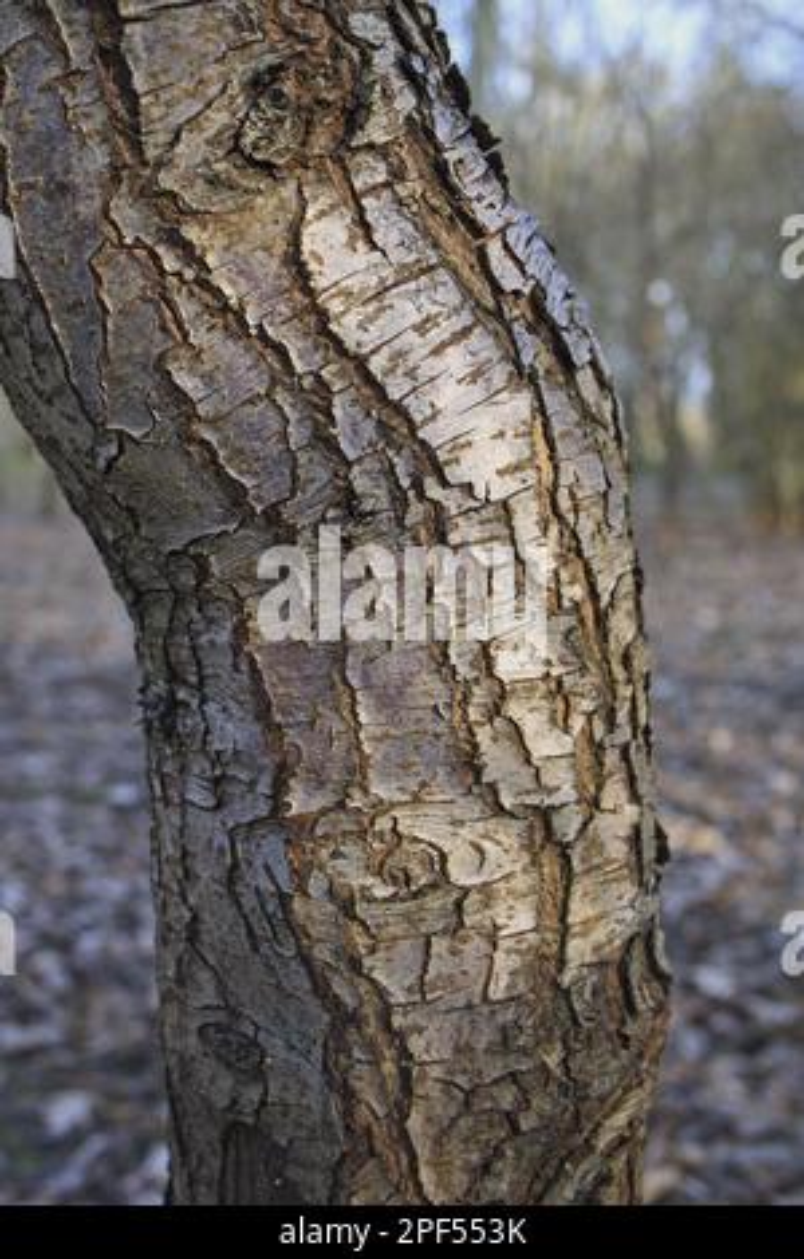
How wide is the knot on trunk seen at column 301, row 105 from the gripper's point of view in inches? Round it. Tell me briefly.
Maybe 2 inches.
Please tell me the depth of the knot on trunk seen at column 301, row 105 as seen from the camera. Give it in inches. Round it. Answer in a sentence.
It's 31 inches away.
